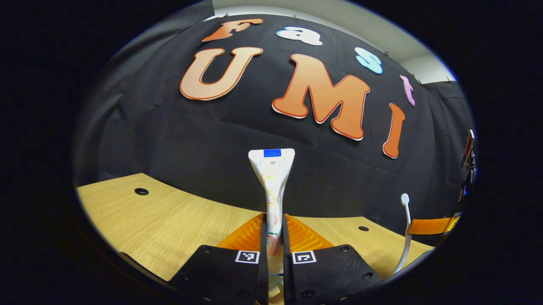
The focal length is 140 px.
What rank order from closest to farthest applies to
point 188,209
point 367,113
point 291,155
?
point 291,155 → point 188,209 → point 367,113

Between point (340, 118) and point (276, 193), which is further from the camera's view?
point (340, 118)

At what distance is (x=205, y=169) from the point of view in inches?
19.46

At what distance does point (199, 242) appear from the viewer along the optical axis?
24.3 cm

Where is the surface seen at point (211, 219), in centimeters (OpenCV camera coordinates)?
(-20.1, 24.8, 38.2)

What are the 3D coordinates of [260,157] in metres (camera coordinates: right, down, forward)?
(-0.011, 0.003, 0.145)

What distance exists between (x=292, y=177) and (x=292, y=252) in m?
0.468

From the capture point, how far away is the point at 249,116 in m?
0.497

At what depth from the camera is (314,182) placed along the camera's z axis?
530mm

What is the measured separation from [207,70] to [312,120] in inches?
21.83

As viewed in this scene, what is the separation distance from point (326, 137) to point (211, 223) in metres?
0.564

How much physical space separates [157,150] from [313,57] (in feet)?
2.996

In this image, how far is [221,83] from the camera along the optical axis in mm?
475

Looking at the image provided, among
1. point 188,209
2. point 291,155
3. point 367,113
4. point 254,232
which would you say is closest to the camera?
point 254,232

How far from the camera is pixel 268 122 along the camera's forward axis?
505 millimetres

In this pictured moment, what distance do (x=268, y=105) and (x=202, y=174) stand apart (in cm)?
40.9

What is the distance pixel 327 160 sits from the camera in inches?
20.87

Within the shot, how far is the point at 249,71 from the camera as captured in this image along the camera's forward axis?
48.2 centimetres

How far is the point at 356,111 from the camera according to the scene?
0.508 meters

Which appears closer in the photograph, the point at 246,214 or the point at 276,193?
the point at 276,193

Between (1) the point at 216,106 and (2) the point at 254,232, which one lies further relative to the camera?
(1) the point at 216,106

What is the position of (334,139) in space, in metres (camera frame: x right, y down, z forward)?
(0.273, -0.076, 0.528)

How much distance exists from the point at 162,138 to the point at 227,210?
46.1 centimetres
